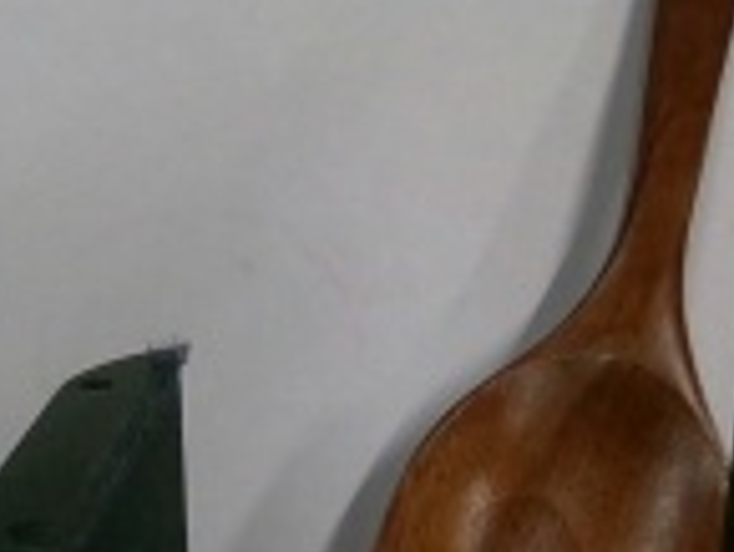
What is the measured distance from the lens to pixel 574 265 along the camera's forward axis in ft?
0.496

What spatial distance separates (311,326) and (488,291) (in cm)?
2.5

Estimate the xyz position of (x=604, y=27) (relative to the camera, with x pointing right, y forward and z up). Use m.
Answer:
(0.037, 0.177, 0.039)

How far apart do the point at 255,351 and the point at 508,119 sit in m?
0.054

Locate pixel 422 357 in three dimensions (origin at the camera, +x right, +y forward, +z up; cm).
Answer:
(0.7, 14.0, -1.1)

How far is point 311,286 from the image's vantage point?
0.470 feet

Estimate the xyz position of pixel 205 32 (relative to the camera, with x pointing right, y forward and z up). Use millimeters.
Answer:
(-24, 164, 35)

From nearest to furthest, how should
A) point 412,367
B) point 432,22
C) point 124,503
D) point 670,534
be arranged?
point 124,503
point 670,534
point 412,367
point 432,22

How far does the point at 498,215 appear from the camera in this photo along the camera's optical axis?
15.4cm

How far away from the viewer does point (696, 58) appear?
6.58 inches

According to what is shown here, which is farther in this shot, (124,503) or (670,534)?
(670,534)

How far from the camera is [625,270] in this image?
141 mm

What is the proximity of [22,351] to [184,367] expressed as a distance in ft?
0.064

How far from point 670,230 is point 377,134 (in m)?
0.043

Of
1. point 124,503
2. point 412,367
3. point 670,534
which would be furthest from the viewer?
point 412,367

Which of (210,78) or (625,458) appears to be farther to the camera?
(210,78)

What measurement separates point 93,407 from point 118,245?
6.1 cm

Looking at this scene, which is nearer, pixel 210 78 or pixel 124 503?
pixel 124 503

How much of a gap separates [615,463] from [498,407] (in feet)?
0.044

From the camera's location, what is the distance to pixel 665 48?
0.554 feet

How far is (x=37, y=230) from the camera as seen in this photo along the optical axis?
0.142 m

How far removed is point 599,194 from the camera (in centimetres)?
15.9

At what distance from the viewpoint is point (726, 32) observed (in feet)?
0.565
